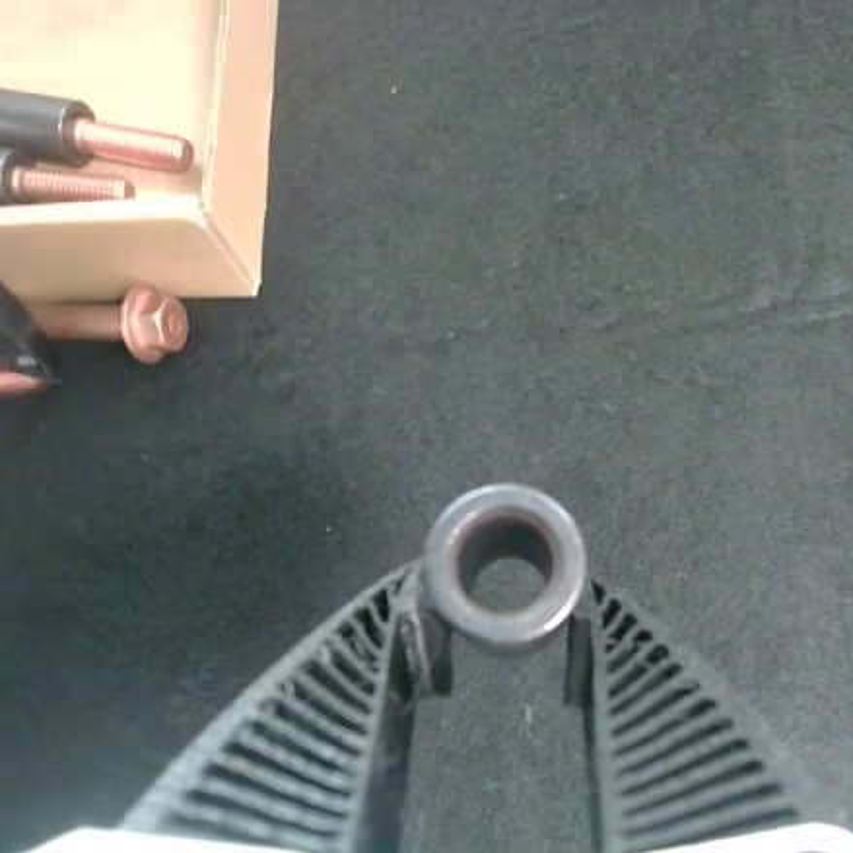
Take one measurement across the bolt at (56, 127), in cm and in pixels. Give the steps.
Real size: about 1.7 cm
Opposite edges: (50, 159), (63, 99)
Size in the image = sqrt((63 - 50)^2 + (159 - 99)^2) = 61 px
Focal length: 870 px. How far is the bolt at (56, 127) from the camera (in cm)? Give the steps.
Distance from the camera = focal length * real size / size in the image = 870 * 1.7 / 61 = 24.2 cm
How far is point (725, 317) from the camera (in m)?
0.24
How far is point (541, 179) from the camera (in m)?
0.26
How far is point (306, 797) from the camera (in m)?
0.09
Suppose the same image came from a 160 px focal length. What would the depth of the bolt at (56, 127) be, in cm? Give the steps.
Distance from the camera = focal length * real size / size in the image = 160 * 1.7 / 61 = 4.5 cm
